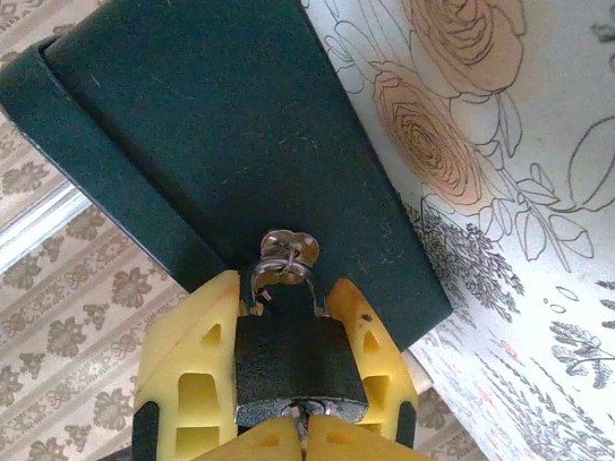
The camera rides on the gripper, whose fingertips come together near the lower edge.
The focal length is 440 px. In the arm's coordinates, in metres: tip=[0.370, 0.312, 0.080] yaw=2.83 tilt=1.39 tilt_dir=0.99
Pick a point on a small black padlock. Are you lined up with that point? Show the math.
Small black padlock: at (293, 363)
Where the gripper would land if lowered straight down: (557, 266)
Offset right in the picture ≈ -0.011 m
Offset up in the picture ≈ -0.016 m
Picture right, in the arm's axes = (cos(yaw), sin(yaw)) = (cos(2.83), sin(2.83)) = (-0.952, 0.307)
Picture up, in the arm's axes = (-sin(yaw), cos(yaw)) = (-0.307, -0.952)
Move = offset right · picture right + offset up · picture up = -0.011 · (-0.952, 0.307) + (-0.016) · (-0.307, -0.952) = (0.015, 0.012) m
Goal = tip + move = (0.370, 0.312) + (0.015, 0.012) = (0.385, 0.324) m
Length of the move = √(0.015² + 0.012²) = 0.019 m
Lined up (within 0.02 m)? 0.019 < 0.02, so yes
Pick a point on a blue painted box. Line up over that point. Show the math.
Blue painted box: at (215, 137)
Where the gripper would land if lowered straight down: (557, 266)
Offset right in the picture ≈ -0.070 m
Offset up in the picture ≈ -0.037 m, after correcting for the viewing angle (in raw pixels, the point is above the landing spot)
Picture right, in the arm's axes = (cos(yaw), sin(yaw)) = (cos(2.83), sin(2.83)) = (-0.952, 0.307)
Picture up, in the arm's axes = (-sin(yaw), cos(yaw)) = (-0.307, -0.952)
Move = offset right · picture right + offset up · picture up = -0.070 · (-0.952, 0.307) + (-0.037) · (-0.307, -0.952) = (0.078, 0.014) m
Goal = tip + move = (0.370, 0.312) + (0.078, 0.014) = (0.448, 0.326) m
Length of the move = √(0.078² + 0.014²) = 0.079 m
Lined up before moving (within 0.02 m)? 0.079 ≥ 0.02, so no
